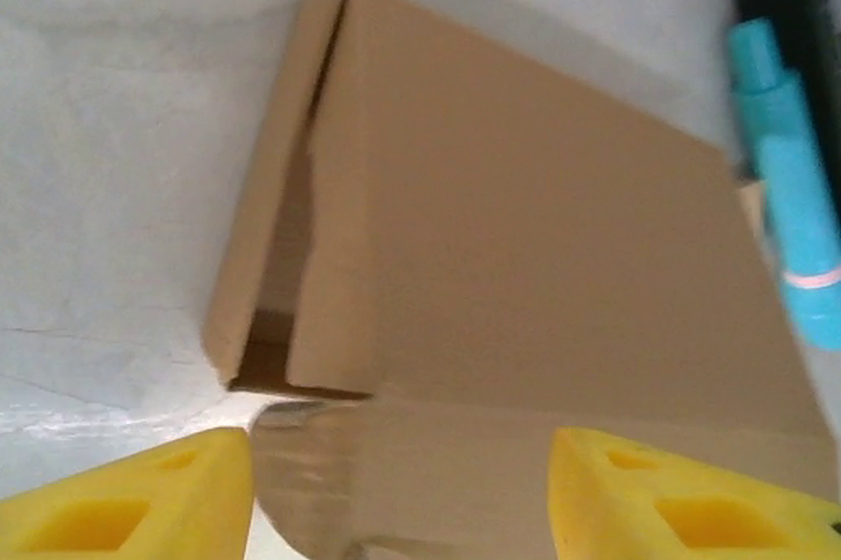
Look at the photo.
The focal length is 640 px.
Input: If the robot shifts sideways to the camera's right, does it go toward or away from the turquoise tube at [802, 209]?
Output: Toward.
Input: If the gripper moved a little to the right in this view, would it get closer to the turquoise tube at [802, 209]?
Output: Yes.
